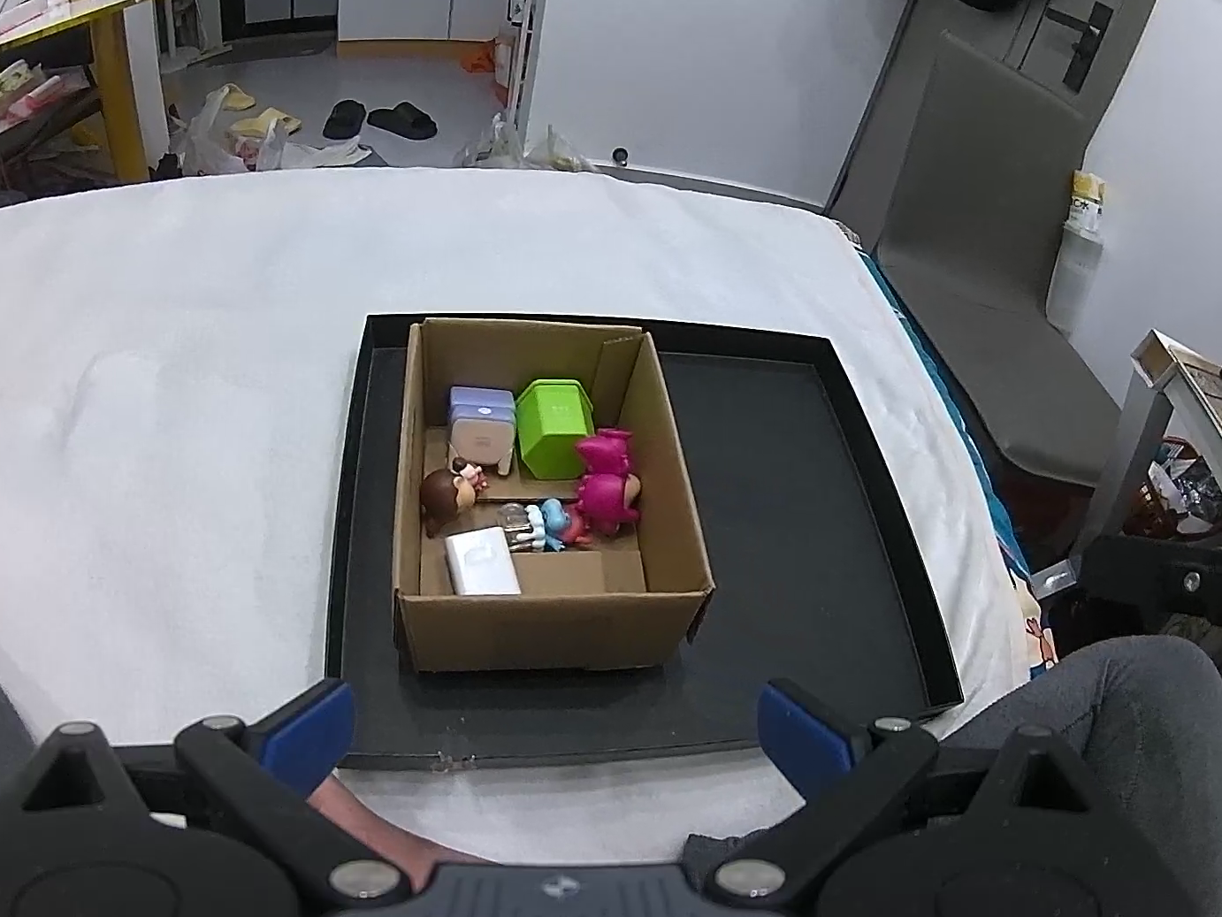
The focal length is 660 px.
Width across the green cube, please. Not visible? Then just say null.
5.3 centimetres
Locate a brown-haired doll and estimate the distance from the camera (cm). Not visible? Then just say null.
[445, 495], 40.7 centimetres
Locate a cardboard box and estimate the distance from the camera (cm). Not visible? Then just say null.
[548, 637], 34.1 centimetres
